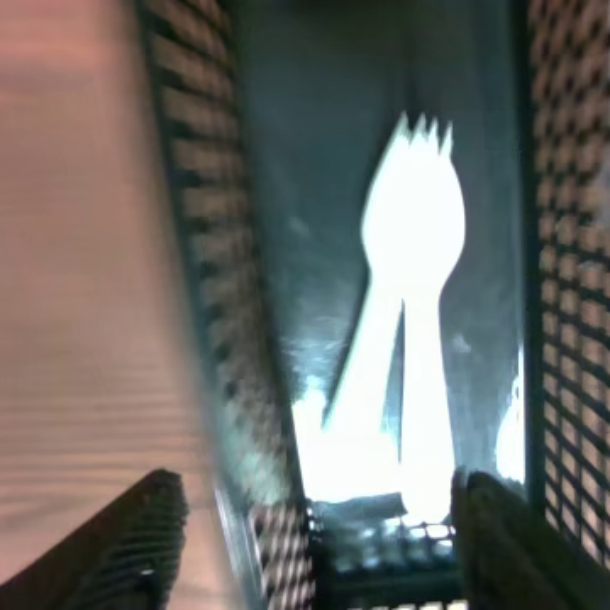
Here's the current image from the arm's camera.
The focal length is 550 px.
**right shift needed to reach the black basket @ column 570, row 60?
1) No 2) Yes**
2

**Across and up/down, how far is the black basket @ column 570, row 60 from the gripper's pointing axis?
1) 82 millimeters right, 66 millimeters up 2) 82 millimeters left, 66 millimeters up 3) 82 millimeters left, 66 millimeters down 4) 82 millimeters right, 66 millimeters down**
1

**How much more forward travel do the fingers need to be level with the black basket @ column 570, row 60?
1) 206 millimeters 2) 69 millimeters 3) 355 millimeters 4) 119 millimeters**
4

